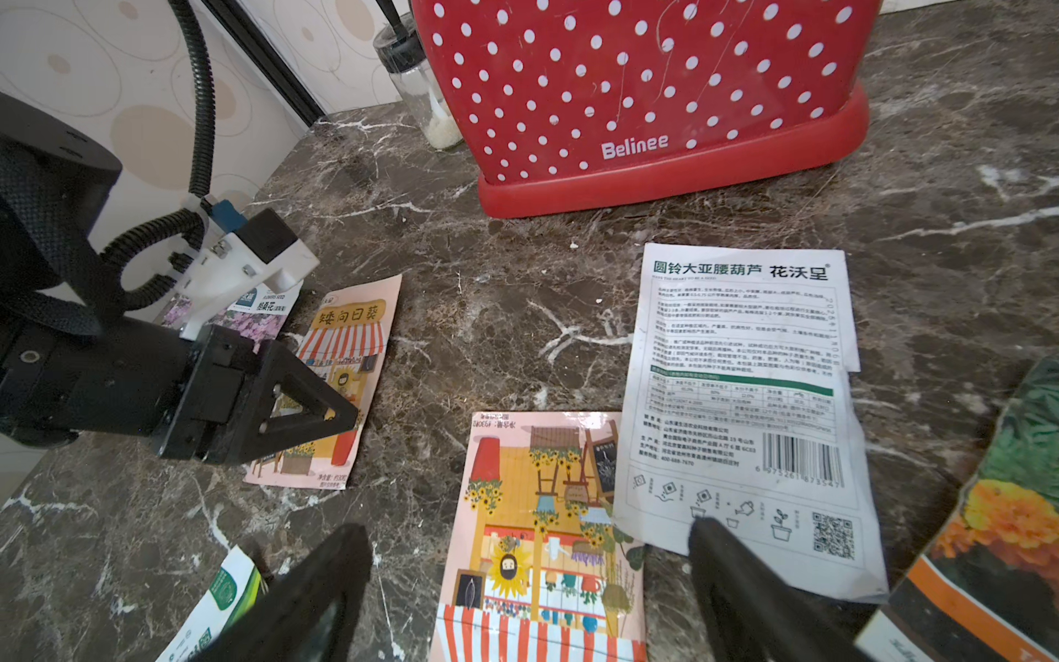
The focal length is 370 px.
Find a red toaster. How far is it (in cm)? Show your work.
Position in the image: (615, 102)
Edge pixels: (449, 108), (867, 108)
Span in pixels = 867 - 449 = 418 px
Real span ≈ 26.1 cm
Depth = focal length × real span / span in pixels = 370 × 26.1 / 418 = 23.1 cm
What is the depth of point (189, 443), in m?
0.18
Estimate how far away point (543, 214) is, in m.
0.31
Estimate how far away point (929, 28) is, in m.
0.28
